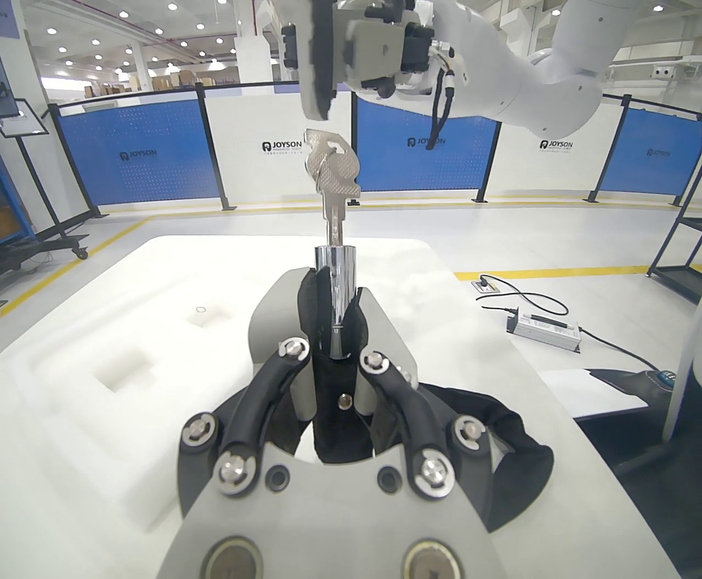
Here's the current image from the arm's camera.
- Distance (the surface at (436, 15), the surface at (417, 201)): 2.949 meters
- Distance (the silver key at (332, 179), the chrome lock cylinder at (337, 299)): 0.053 meters
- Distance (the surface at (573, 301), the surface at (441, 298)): 1.524 meters
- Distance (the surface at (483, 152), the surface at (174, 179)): 3.234 meters
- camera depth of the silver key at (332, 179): 0.114 meters
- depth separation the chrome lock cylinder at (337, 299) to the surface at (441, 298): 0.265 meters
